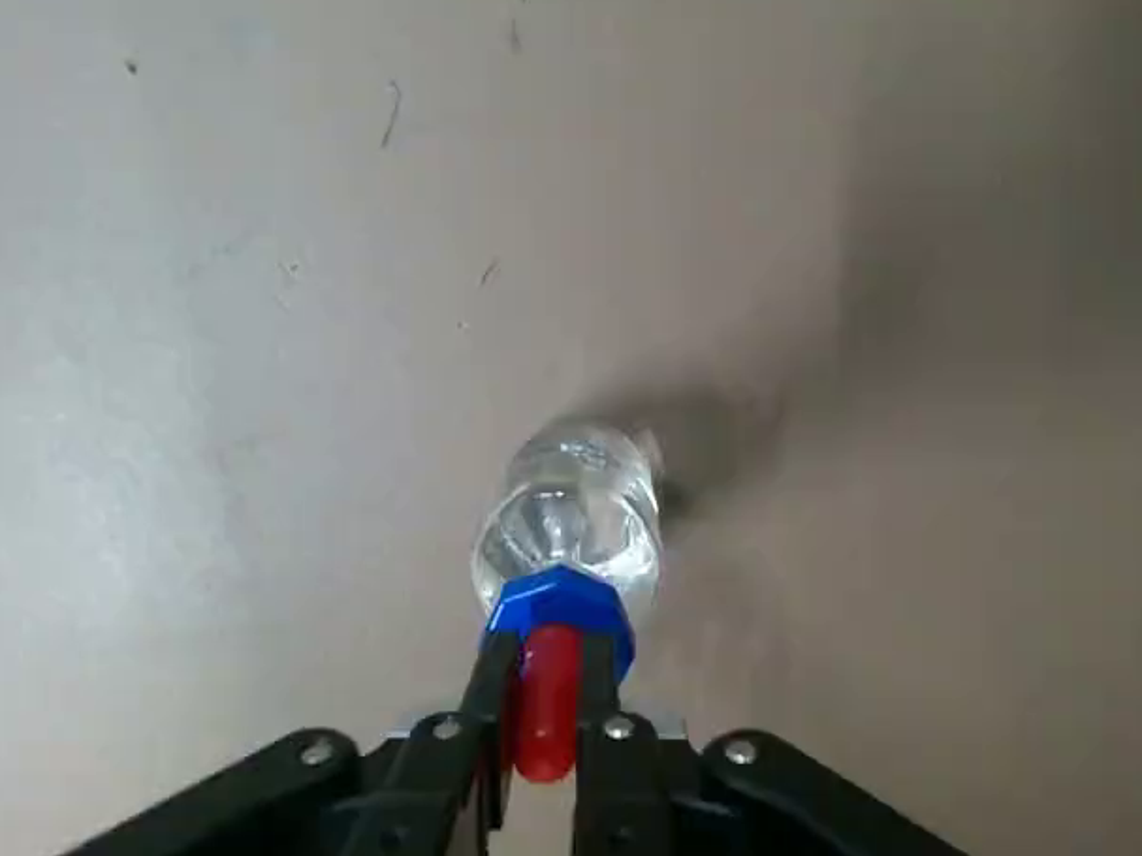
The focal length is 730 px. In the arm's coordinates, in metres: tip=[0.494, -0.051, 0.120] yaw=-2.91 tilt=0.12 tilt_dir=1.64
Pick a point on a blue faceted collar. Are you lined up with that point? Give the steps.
Blue faceted collar: pixel (563, 602)
Spot straight below the gripper: (553, 668)
Error right in the image ≈ 0.002 m
Error up in the image ≈ 0.009 m
Image right, in the arm's axes = (cos(yaw), sin(yaw)) = (cos(-2.91), sin(-2.91)) = (-0.973, -0.230)
Image up, in the arm's axes = (-sin(yaw), cos(yaw)) = (0.230, -0.973)
Move = error right * image right + error up * image up = 0.002 * (-0.973, -0.230) + 0.009 * (0.230, -0.973) = (0.000, -0.009) m
Target = tip + move = (0.494, -0.051) + (0.000, -0.009) = (0.494, -0.060) m
Distance to move = sqrt(0.000^2 + (-0.009)^2) = 0.009 m
Lined up (within 0.02 m)? 0.009 < 0.02, so yes
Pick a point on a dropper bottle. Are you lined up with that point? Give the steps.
Dropper bottle: pixel (572, 514)
Spot straight below the gripper: (553, 668)
Error right in the image ≈ 0.002 m
Error up in the image ≈ 0.013 m
Image right, in the arm's axes = (cos(yaw), sin(yaw)) = (cos(-2.91), sin(-2.91)) = (-0.973, -0.230)
Image up, in the arm's axes = (-sin(yaw), cos(yaw)) = (0.230, -0.973)
Move = error right * image right + error up * image up = 0.002 * (-0.973, -0.230) + 0.013 * (0.230, -0.973) = (0.001, -0.013) m
Target = tip + move = (0.494, -0.051) + (0.001, -0.013) = (0.495, -0.064) m
Distance to move = sqrt(0.001^2 + (-0.013)^2) = 0.013 m
Lined up (within 0.02 m)? 0.013 < 0.02, so yes
